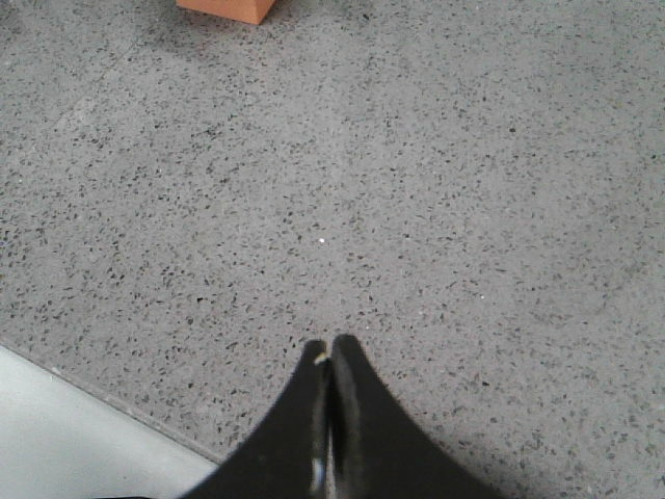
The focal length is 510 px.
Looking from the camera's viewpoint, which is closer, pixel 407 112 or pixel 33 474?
pixel 33 474

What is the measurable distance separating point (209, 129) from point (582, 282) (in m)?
0.210

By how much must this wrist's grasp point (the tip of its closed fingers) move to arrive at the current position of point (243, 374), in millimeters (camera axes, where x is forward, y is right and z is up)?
(104, -40, -27)

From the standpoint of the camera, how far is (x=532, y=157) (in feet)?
0.912

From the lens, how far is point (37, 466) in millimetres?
206

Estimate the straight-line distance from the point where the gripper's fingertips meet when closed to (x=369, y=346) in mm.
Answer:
112

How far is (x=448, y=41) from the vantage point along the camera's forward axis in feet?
1.072

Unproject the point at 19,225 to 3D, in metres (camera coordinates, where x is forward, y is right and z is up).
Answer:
(0.261, -0.157, 0.006)

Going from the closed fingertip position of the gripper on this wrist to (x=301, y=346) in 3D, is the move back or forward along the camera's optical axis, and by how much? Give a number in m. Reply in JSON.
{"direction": "forward", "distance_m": 0.110}

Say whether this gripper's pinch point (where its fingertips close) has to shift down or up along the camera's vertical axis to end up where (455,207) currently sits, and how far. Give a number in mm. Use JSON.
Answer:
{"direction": "up", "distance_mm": 47}

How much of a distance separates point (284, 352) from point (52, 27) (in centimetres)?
27.4

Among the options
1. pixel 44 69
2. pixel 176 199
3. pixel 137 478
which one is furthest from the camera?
pixel 44 69

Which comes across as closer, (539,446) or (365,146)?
(539,446)

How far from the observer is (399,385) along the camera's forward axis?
0.217m

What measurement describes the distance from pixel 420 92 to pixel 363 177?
0.237ft

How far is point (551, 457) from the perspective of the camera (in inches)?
7.95

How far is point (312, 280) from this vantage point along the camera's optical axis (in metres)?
0.243

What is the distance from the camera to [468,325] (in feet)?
0.754

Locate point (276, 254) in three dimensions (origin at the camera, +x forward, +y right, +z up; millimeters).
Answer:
(250, -26, -8)

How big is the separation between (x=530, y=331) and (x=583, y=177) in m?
0.095

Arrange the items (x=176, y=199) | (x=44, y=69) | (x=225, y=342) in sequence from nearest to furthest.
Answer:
1. (x=225, y=342)
2. (x=176, y=199)
3. (x=44, y=69)

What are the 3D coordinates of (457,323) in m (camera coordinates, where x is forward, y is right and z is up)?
(0.230, 0.058, -0.039)

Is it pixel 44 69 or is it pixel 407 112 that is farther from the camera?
pixel 44 69

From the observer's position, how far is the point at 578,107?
29.6cm

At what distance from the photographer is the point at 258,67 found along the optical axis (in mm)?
317

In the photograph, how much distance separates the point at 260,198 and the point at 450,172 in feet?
0.335

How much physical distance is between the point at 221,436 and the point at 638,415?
169 millimetres
